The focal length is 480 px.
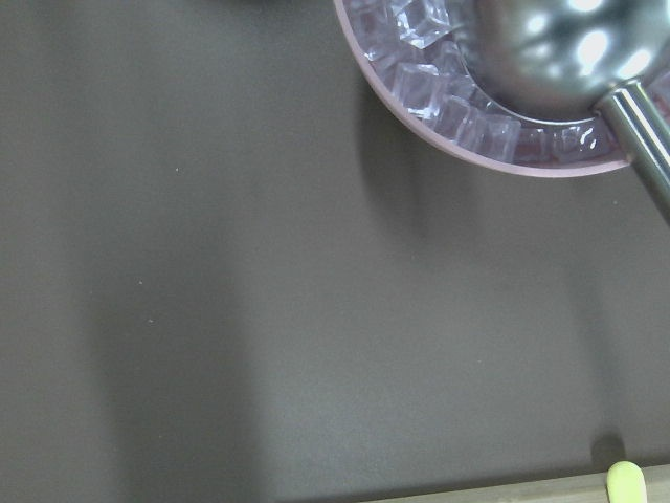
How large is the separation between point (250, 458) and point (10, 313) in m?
0.178

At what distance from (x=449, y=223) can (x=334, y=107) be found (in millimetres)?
103

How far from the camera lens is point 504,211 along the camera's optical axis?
0.307 m

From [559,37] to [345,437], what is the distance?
25.1 centimetres

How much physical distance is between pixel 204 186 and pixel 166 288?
69 mm

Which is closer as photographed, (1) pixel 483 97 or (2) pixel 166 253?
(1) pixel 483 97

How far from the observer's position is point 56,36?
302mm

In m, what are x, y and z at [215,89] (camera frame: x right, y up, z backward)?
(-0.076, 0.100, -0.303)

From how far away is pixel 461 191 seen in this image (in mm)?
306

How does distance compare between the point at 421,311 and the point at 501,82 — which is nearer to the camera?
the point at 501,82

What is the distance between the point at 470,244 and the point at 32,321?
28.2 centimetres

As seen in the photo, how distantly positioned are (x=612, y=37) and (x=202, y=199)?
232 mm

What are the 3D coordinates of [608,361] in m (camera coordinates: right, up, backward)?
(0.175, -0.071, -0.310)

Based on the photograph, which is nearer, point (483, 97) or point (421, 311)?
point (483, 97)

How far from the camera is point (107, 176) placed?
1.000ft

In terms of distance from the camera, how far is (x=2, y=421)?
12.17 inches

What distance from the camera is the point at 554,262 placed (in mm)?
308

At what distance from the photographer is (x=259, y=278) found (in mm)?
307

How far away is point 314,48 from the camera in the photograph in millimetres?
303

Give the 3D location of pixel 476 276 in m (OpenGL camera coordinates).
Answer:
(0.089, -0.017, -0.308)

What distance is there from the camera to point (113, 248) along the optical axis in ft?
1.005
